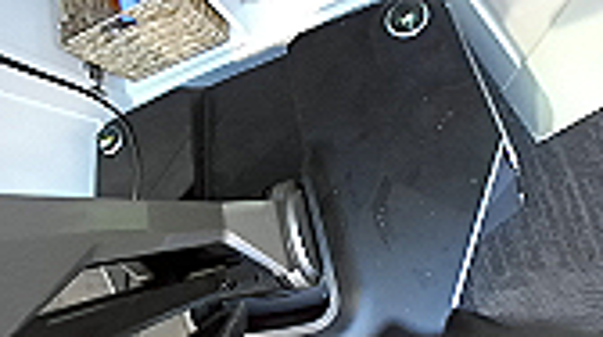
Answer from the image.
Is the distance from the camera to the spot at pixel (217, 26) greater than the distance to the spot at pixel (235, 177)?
yes

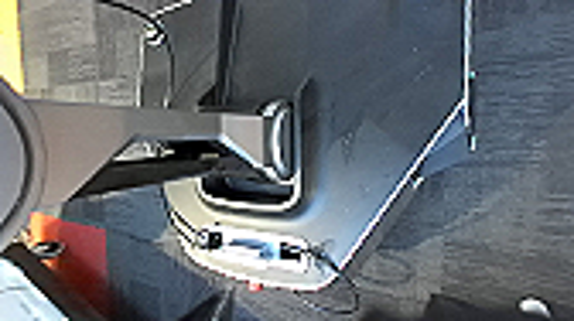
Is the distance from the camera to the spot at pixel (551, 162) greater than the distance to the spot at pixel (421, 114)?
yes

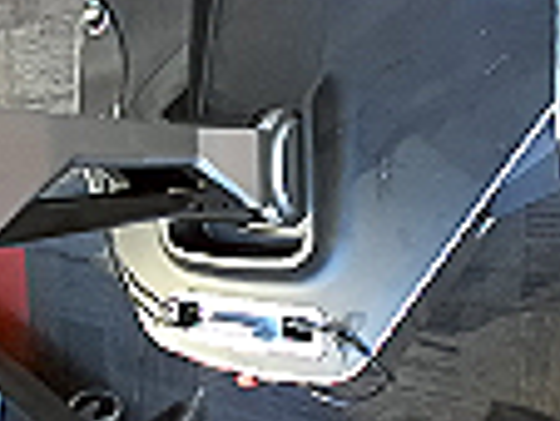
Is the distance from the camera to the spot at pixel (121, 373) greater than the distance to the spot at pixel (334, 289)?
yes

